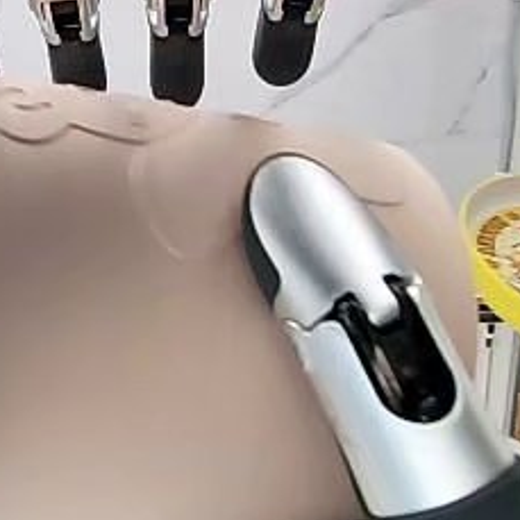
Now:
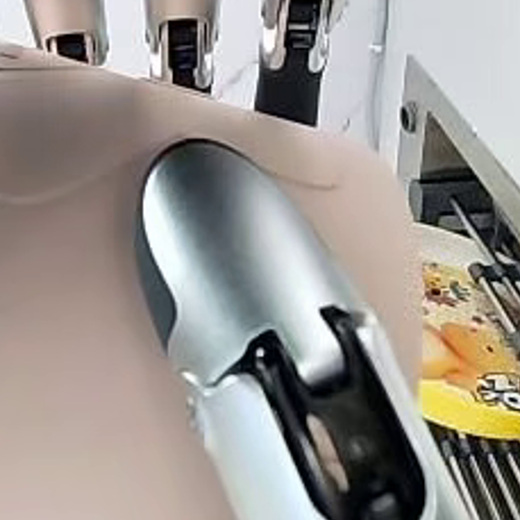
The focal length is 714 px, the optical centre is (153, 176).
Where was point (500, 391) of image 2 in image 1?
out of view
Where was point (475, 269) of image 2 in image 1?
out of view
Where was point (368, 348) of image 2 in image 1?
moved
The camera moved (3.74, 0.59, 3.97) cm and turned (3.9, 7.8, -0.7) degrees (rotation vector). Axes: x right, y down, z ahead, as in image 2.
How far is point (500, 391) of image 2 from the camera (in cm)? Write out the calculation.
In image 1: out of view, so can't triangulate
Depth by eye ≈ 45.8 cm
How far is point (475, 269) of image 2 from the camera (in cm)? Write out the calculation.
In image 1: out of view, so can't triangulate
Depth by eye ≈ 54.7 cm
